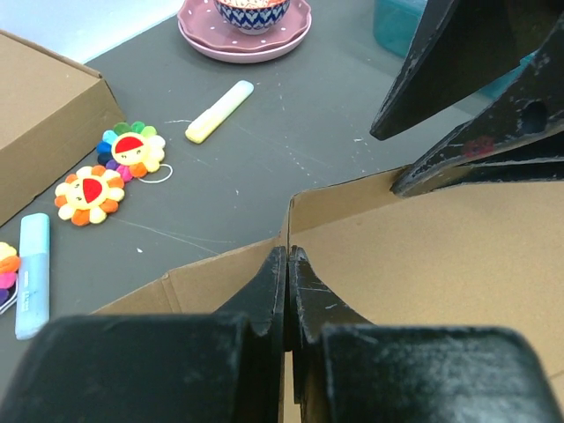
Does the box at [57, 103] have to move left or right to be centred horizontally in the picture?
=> right
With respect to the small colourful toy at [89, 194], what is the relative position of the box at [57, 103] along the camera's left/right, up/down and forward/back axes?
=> 4.0 cm to the left / 9.4 cm up / 1.2 cm forward
